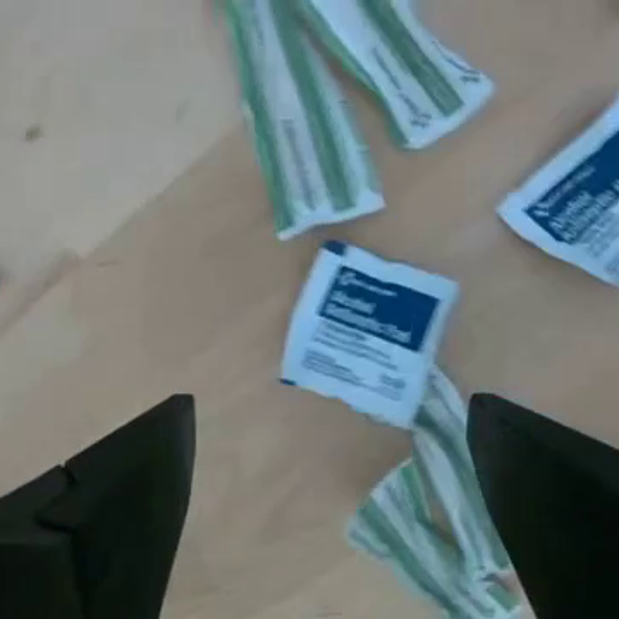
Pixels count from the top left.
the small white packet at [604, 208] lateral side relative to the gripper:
Right
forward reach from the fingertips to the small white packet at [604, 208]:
0.074 metres
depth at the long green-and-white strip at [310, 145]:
0.163 metres
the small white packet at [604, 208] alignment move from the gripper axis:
0.090 metres right, 0.028 metres up
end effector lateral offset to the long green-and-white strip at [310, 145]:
0.001 metres left
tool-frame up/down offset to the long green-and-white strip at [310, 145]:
0.046 metres up
